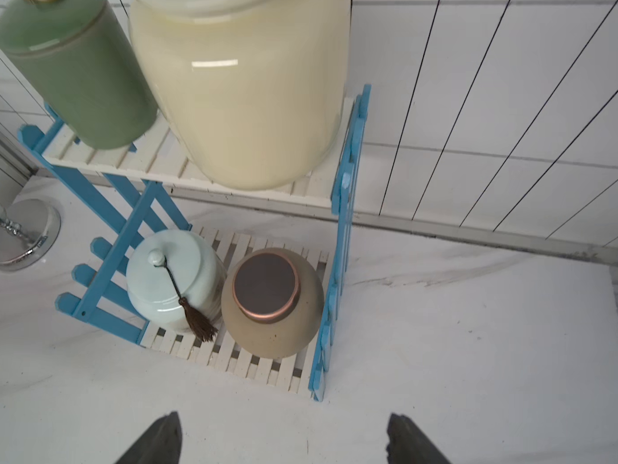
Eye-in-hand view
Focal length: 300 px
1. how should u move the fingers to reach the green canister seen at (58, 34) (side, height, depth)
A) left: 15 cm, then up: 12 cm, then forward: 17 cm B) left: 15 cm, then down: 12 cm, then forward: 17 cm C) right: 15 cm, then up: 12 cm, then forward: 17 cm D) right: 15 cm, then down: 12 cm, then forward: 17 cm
A
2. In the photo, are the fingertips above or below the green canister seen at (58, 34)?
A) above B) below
B
